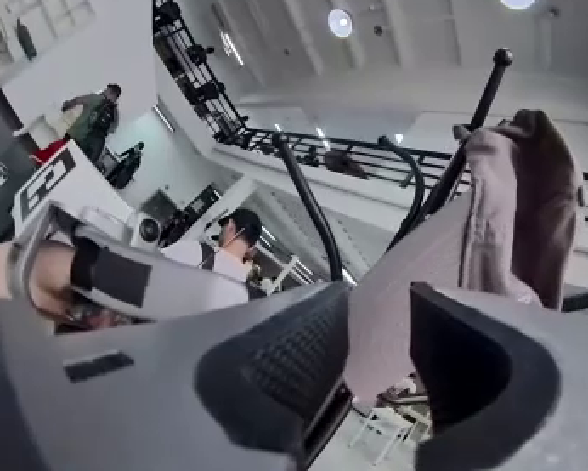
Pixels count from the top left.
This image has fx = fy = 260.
Query: ok so the surface at (546, 62) and the surface at (354, 107), which one is further away from the camera in this shot
Return JSON.
Result: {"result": "surface at (354, 107)"}
Query: Estimate how far the surface at (354, 107) lies from the surface at (408, 109) in the physical scene. I need it in metres. Return JSON.
Result: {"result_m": 1.32}
Query: Who is nearer to the camera, the surface at (367, 104) or the surface at (408, 109)? Return JSON.
Result: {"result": "surface at (408, 109)"}
Query: Find the depth of the surface at (456, 51). I need it in metres. Return JSON.
Result: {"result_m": 3.09}
Query: From where this photo was taken, how far away is the surface at (383, 16) in metres? Return JSON.
Result: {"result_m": 3.54}
Query: Report the point-to-point distance between the surface at (395, 215) and the surface at (456, 51). I need it in metres. Return JSON.
Result: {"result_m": 3.53}
